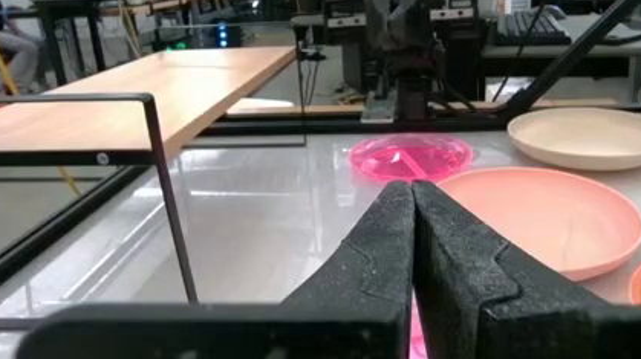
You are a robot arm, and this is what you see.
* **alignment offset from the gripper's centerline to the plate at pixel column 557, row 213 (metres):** 0.18 right, 0.19 down
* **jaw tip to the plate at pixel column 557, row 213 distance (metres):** 0.43
